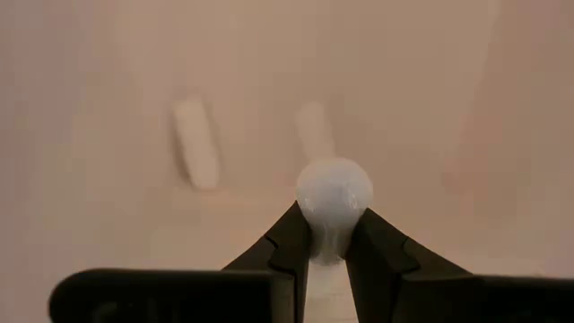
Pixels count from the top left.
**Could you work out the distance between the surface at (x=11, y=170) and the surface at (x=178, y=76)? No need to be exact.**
~16cm

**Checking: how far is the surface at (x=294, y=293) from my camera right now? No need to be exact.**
~6cm

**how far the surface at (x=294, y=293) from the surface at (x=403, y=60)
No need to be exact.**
~23cm

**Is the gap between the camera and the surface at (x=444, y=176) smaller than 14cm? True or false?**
false

